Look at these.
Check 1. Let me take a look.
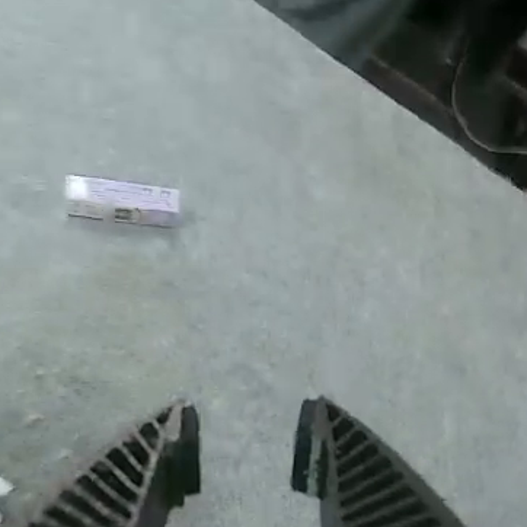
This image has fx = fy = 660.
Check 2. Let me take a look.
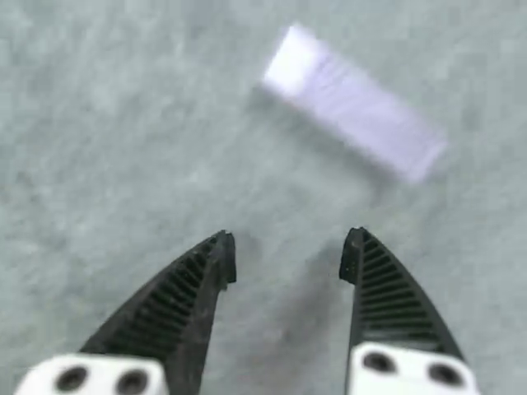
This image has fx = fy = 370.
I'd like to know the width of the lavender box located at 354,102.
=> 2.1 cm
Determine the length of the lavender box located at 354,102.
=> 6.7 cm
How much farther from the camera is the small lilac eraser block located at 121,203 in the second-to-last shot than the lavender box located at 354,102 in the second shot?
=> 24.5 cm
